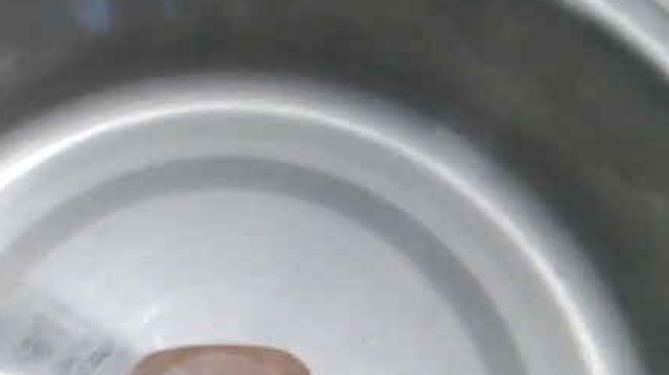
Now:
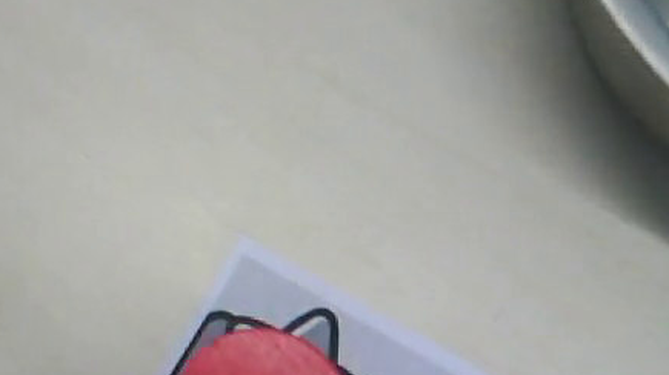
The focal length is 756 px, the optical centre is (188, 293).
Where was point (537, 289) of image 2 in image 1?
out of view
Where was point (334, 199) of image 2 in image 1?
out of view
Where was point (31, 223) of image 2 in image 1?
out of view
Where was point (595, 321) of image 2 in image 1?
out of view
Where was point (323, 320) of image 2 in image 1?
out of view
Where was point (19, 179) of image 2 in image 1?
out of view
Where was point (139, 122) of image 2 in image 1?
out of view
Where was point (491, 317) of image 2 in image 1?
out of view
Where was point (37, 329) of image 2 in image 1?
out of view
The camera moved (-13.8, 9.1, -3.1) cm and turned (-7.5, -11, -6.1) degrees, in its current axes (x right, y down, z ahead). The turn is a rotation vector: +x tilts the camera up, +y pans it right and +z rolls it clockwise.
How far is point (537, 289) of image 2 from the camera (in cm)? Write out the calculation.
Match in image 1: out of view, so can't triangulate
Depth ≈ 17.7 cm
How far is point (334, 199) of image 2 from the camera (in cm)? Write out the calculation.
Match in image 1: out of view, so can't triangulate
Depth ≈ 19.2 cm
